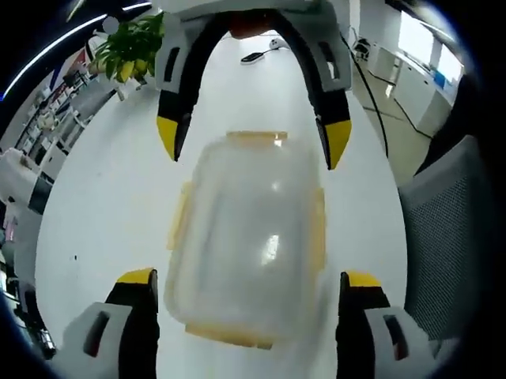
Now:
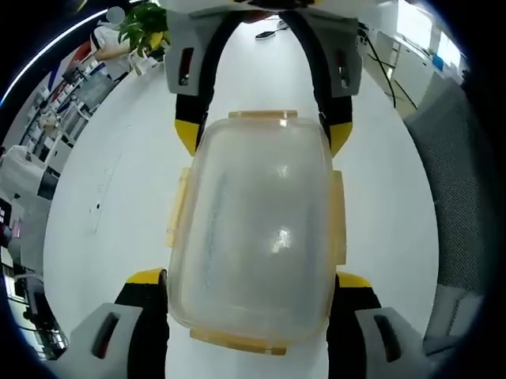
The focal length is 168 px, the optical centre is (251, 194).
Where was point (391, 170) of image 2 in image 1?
hidden
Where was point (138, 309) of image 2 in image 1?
on the gripper
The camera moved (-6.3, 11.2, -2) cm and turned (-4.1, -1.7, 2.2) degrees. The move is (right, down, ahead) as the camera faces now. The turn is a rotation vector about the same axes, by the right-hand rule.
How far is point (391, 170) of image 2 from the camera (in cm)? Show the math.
Same point in image 1: hidden, so can't triangulate
Estimated depth ≈ 16.6 cm
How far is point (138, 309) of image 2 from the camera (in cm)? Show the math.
Same point in image 1: it moves with the camera, so can't triangulate
Estimated depth ≈ 5.0 cm
